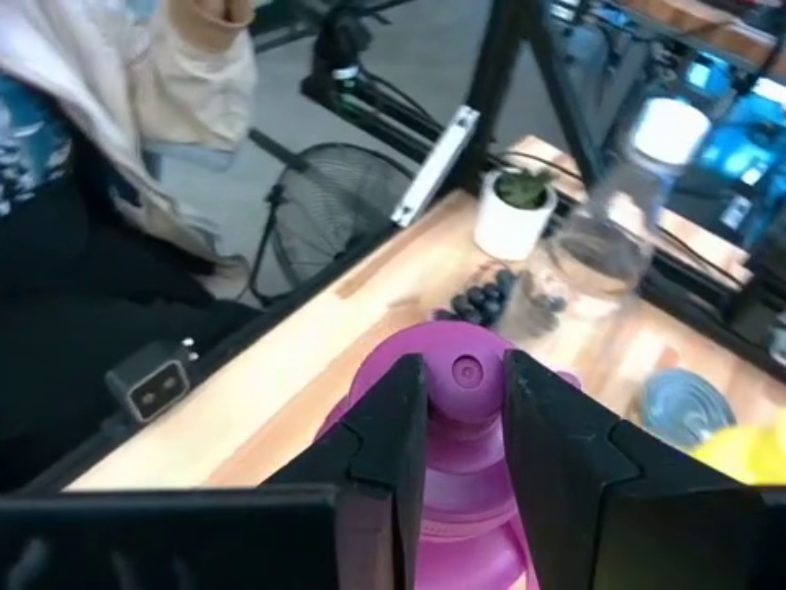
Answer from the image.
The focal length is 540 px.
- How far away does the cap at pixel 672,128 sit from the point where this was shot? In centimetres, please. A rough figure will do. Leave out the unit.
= 28
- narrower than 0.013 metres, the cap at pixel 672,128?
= No
